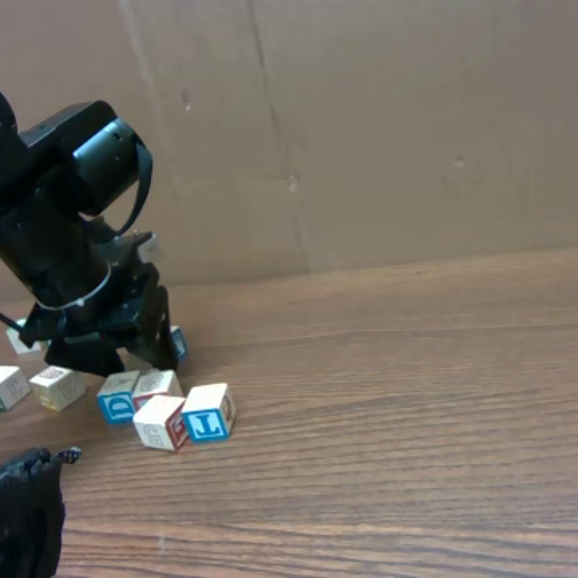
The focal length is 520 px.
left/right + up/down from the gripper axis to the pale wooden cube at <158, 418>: Left by 0.132m / down by 0.178m
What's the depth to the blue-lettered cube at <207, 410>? Roughly 0.385m
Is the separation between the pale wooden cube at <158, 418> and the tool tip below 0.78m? Yep
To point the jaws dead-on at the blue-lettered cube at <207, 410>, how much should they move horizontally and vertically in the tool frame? Left by 0.095m / down by 0.172m
